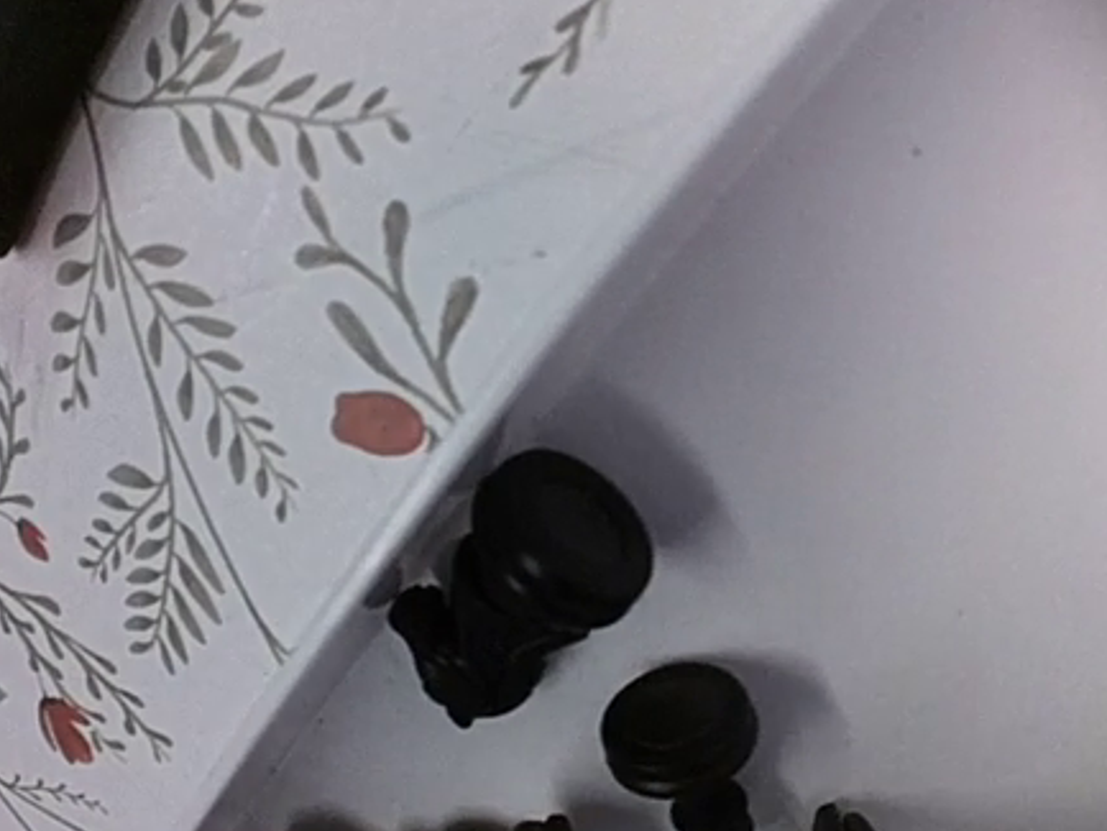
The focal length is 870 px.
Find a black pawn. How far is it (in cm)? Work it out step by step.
Position in the image: (681, 727)
Edges: (609, 764), (745, 764)
Size in pixels = 745 - 609 = 136 px
True size: about 1.4 cm
Depth = focal length * true size / size in pixels = 870 * 1.4 / 136 = 9.0 cm
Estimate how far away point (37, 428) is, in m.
0.09
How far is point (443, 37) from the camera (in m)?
0.08
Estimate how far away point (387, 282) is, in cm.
8.5
